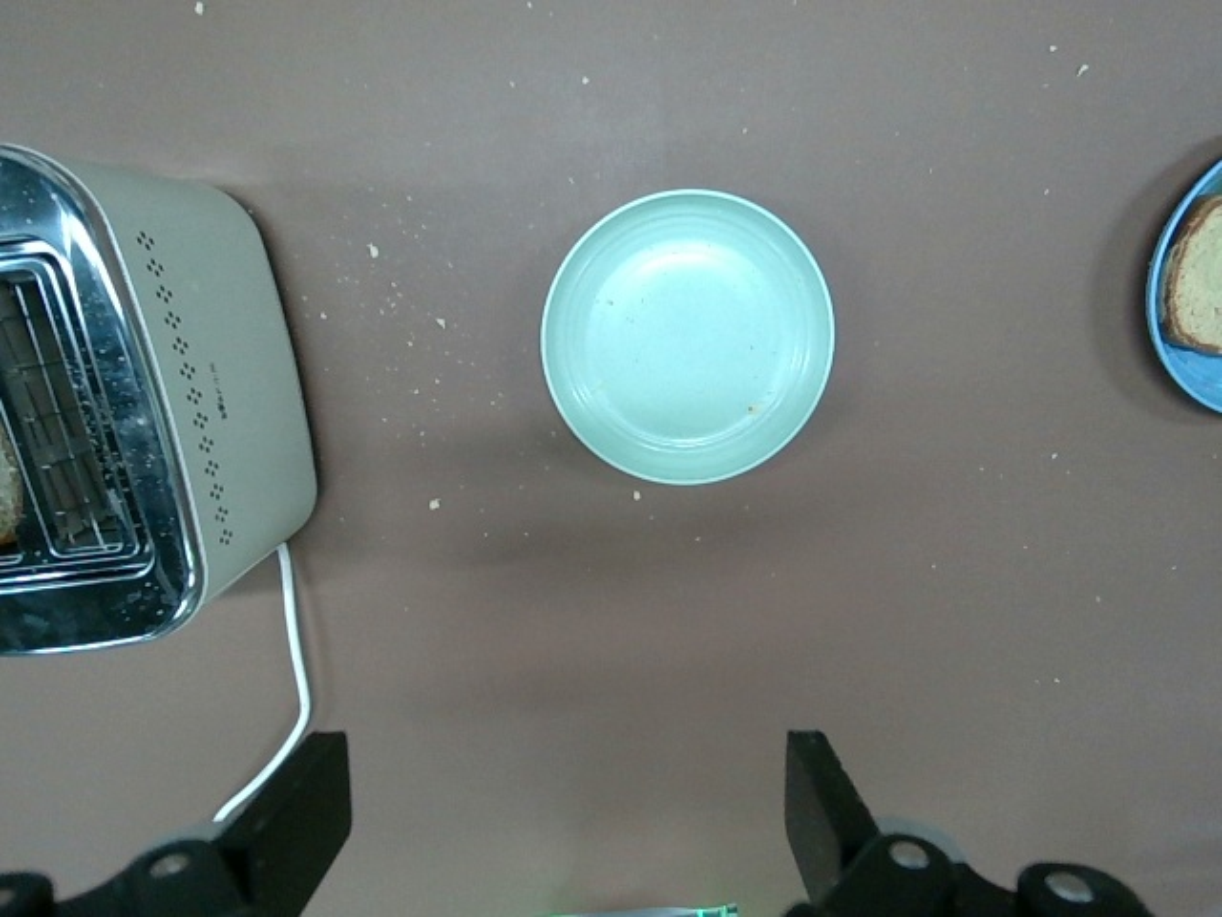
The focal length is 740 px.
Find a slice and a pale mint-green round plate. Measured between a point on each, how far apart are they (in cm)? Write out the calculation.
Slice: pixel (1194, 262), depth ≈ 48.9 cm
Pale mint-green round plate: pixel (690, 339), depth ≈ 51.9 cm
Gap in the image plane ≈ 33.7 cm
Depth gap = 51.9 − 48.9 = 3.0 cm
Distance = √(gap in the image plane² + depth gap²) = √(33.7² + 3.0²) = 33.8 cm
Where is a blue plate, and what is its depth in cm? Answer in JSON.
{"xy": [1180, 367], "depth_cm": 51.4}
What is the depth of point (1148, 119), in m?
0.49
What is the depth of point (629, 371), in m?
0.53
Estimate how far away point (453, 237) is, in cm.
50.5
